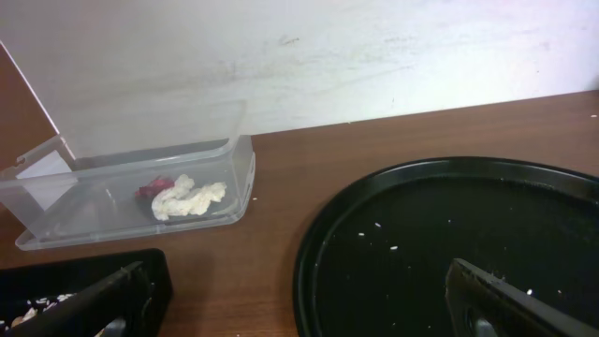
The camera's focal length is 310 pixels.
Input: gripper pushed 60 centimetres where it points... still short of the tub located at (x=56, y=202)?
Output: no
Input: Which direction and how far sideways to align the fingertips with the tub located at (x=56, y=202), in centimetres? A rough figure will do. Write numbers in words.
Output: left thirty centimetres
